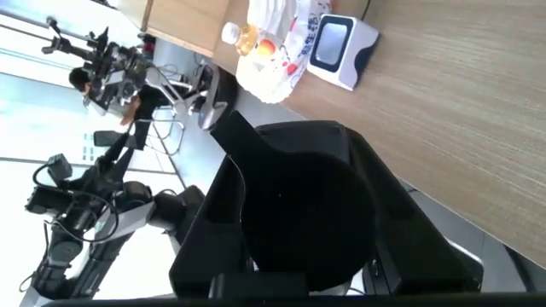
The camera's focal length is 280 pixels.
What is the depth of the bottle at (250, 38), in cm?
56.9
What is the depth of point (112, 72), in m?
1.714
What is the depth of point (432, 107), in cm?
39.5
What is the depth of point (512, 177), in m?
0.313
